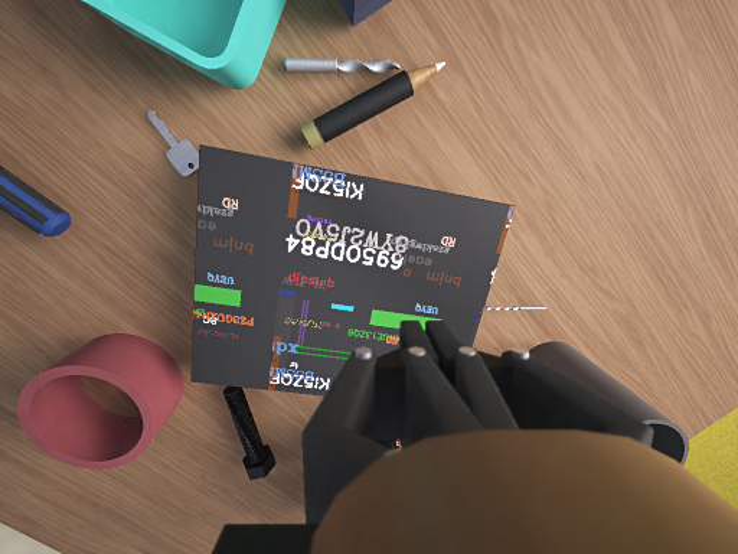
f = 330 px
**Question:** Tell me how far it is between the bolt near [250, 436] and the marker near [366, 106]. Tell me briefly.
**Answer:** About 28.3 cm apart.

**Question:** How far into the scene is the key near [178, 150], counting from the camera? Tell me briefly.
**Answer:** Approximately 23.1 cm.

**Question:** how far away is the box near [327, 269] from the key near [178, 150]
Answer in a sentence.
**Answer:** It's about 13.4 cm.

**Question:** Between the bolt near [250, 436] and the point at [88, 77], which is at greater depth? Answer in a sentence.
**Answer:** The bolt near [250, 436] sits farther back.

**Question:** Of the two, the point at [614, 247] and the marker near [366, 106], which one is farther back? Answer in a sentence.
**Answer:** My answer is the point at [614, 247].

